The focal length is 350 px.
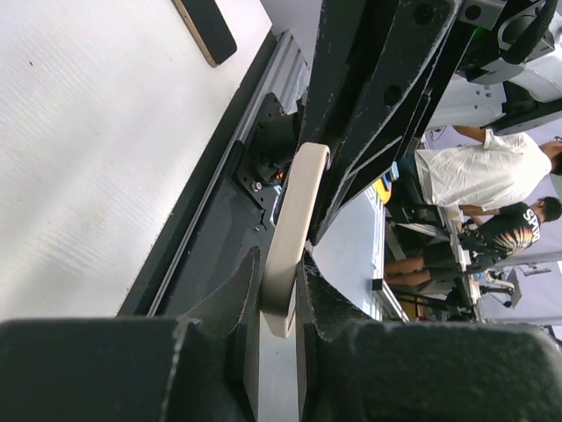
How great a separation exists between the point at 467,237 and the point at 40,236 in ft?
11.286

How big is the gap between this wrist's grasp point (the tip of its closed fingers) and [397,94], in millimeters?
88

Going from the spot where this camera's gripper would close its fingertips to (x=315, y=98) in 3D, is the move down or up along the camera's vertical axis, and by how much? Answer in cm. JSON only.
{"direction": "up", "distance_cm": 7.3}

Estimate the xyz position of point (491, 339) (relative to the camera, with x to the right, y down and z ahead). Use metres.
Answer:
(0.020, 0.012, 0.032)

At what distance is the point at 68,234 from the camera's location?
0.251 metres

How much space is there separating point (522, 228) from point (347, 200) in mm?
3292

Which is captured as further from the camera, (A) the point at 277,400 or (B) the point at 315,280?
(A) the point at 277,400

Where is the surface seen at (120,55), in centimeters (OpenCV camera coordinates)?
(-15.2, -15.0, 31.9)

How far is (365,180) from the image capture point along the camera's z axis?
0.693 feet

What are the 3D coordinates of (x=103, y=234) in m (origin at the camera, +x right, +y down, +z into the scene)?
(-0.145, 0.014, 0.276)

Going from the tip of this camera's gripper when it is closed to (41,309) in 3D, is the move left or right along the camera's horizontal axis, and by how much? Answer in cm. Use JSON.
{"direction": "left", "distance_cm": 16.0}

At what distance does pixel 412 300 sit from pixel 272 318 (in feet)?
13.662

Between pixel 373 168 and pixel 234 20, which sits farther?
pixel 234 20

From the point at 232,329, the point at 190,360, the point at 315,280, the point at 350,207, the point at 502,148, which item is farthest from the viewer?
the point at 502,148

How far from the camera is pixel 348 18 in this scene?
0.145 metres

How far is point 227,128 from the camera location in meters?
0.448

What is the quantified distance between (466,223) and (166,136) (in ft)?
11.259

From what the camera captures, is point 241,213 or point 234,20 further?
point 234,20

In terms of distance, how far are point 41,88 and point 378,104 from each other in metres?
0.248

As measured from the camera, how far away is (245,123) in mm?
481

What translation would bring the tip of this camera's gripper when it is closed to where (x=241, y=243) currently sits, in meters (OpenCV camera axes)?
(-0.048, 0.016, 0.272)

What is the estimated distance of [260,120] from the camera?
1.650 feet

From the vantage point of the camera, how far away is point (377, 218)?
97.4 centimetres

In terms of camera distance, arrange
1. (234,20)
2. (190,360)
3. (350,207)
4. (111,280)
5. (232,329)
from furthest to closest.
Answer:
1. (350,207)
2. (234,20)
3. (111,280)
4. (232,329)
5. (190,360)

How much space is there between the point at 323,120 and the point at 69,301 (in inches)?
8.58

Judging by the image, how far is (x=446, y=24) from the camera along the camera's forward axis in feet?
0.431

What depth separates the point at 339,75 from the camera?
0.509 feet
